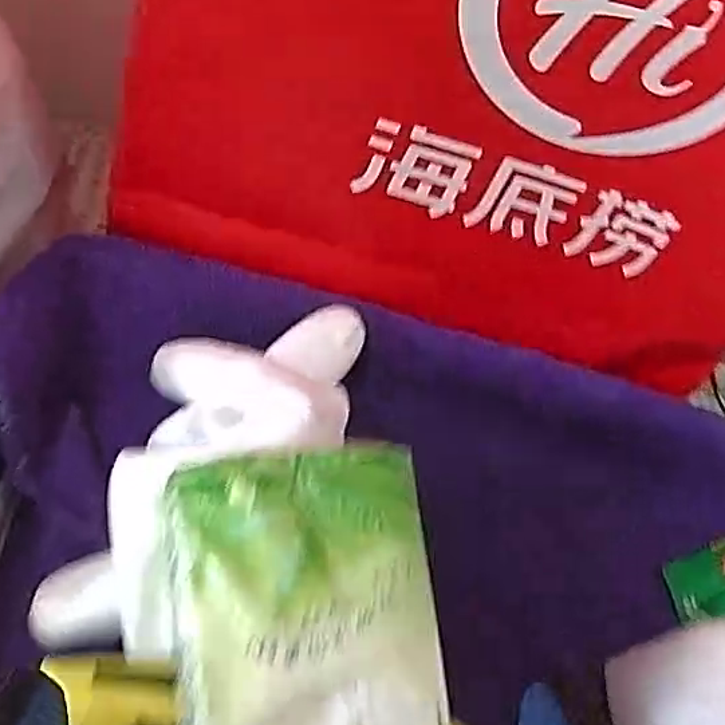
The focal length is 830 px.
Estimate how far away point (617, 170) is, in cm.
20.2
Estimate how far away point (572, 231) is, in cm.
22.4
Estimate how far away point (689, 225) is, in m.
0.216
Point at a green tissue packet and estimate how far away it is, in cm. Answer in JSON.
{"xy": [310, 682], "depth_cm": 16.2}
